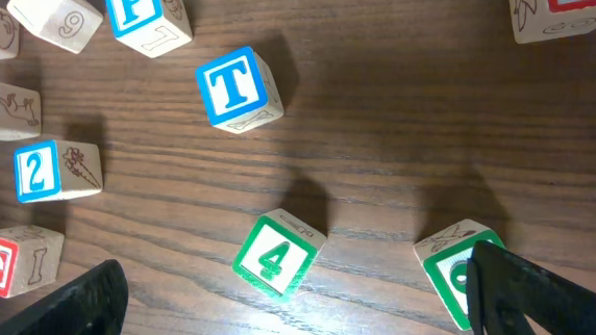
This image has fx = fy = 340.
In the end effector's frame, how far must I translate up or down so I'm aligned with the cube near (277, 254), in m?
down: 0.028
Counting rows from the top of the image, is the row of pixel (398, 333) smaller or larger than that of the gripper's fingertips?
larger
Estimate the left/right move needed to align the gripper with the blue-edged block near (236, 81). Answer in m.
left: 0.024
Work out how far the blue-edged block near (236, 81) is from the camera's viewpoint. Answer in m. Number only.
0.156
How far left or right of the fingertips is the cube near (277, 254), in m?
left: 0.004
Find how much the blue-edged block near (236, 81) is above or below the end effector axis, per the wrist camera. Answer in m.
up: 0.039
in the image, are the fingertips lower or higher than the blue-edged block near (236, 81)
lower
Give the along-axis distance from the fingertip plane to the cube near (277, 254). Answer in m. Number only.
0.045
